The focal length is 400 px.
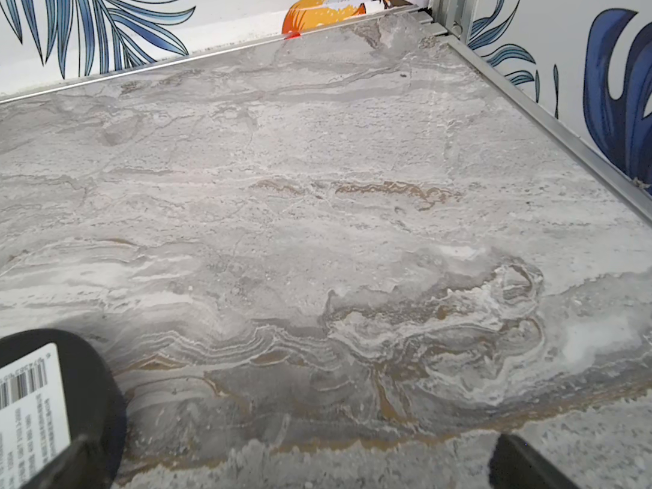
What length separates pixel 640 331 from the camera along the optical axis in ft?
0.624

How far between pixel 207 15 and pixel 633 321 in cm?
40.8

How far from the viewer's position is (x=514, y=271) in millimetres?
211

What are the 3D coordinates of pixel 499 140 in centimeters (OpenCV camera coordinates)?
(11.6, -6.6, 27.8)

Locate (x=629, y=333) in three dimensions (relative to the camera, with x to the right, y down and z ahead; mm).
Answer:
(134, 36, 189)

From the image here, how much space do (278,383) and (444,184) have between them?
151 millimetres

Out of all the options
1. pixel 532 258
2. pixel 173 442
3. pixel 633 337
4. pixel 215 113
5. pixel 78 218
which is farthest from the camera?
pixel 215 113

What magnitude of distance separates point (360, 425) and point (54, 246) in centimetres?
19.6

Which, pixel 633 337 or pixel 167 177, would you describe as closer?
pixel 633 337

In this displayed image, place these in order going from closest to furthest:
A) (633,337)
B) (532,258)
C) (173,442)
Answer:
(173,442) → (633,337) → (532,258)

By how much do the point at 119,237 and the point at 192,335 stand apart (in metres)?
0.083

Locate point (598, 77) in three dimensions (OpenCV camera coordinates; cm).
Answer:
(18.6, -10.7, 28.7)

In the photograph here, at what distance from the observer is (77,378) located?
155 mm

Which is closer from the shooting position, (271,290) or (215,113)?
(271,290)

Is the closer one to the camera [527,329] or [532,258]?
[527,329]

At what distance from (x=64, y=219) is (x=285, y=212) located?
0.456ft

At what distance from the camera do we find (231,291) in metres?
0.206

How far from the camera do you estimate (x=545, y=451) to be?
158 mm

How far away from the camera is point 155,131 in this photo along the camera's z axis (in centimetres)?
29.9

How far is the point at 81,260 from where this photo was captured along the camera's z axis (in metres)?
0.221

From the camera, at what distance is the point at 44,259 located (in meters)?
0.221

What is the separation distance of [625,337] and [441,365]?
0.083 meters

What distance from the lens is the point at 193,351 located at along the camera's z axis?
0.186 meters
